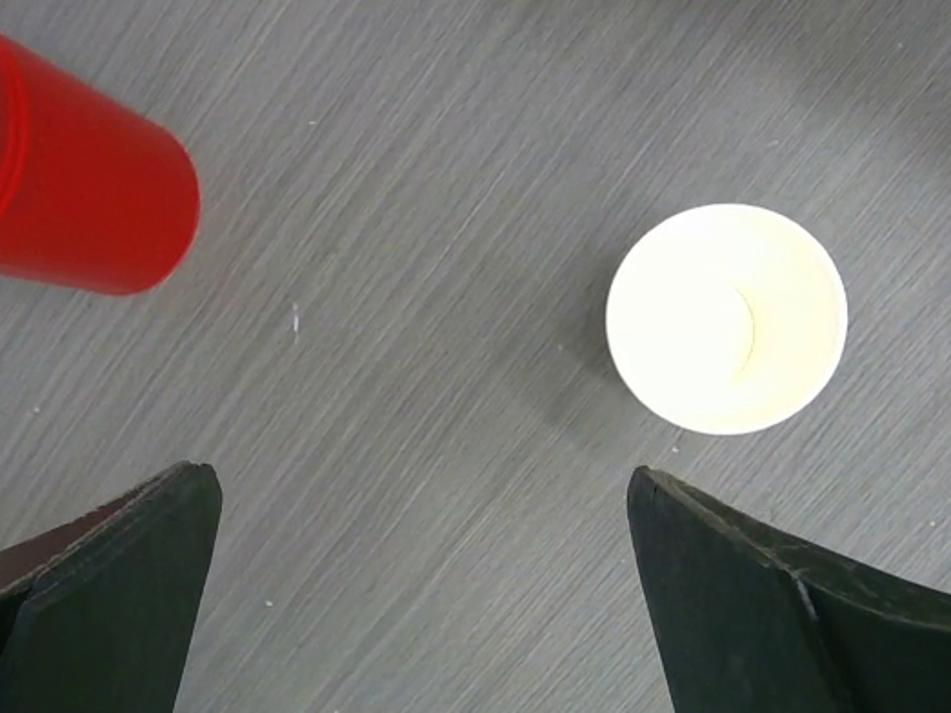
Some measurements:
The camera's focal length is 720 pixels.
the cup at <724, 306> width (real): 3.4 in.
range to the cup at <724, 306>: 13.9 in.
